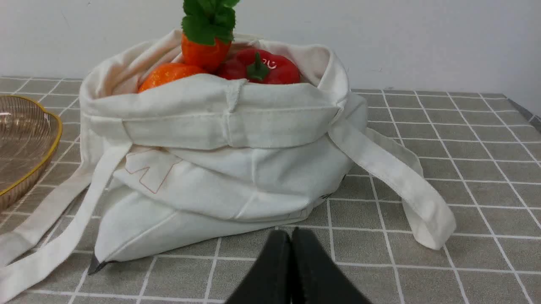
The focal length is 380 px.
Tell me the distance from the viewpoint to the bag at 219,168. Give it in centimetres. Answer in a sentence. The range from the camera to the bag at 219,168 is 28.4 centimetres.
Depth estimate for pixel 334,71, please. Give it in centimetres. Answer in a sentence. Pixel 334,71 is at a depth of 29.2 centimetres.
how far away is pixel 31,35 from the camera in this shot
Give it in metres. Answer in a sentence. In this image, the depth of pixel 31,35 is roughly 0.553 metres.
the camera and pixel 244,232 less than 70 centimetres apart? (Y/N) Y.
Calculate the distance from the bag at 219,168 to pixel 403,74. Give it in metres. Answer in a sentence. The vector from the bag at 219,168 to pixel 403,74 has a length of 0.392 metres.
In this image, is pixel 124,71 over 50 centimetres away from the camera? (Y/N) N.
